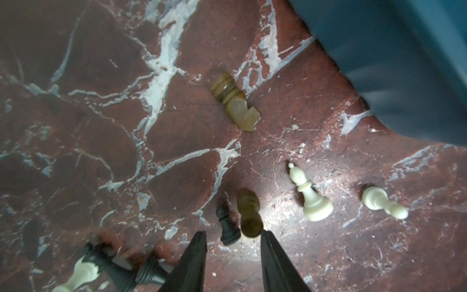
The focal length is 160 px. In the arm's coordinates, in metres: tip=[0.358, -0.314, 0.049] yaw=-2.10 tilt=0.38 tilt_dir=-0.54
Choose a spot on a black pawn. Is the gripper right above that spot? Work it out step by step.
Black pawn: pixel (231, 231)
Going straight down, the gripper lands at: (233, 210)
Offset right in the image ≈ -0.002 m
Offset up in the image ≈ -0.009 m
Image right, in the arm's axes = (cos(yaw), sin(yaw)) = (cos(-2.10), sin(-2.10)) = (-0.505, -0.863)
Image up, in the arm's axes = (-sin(yaw), cos(yaw)) = (0.863, -0.505)
Move = offset right × image right + offset up × image up = -0.002 × (-0.505, -0.863) + (-0.009) × (0.863, -0.505) = (-0.007, 0.006) m
New position = tip + move = (0.358, -0.314) + (-0.007, 0.006) = (0.351, -0.308) m
Length of the move = √((-0.007)² + 0.006²) = 0.009 m
Lined up (within 0.02 m)? 0.009 < 0.02, so yes
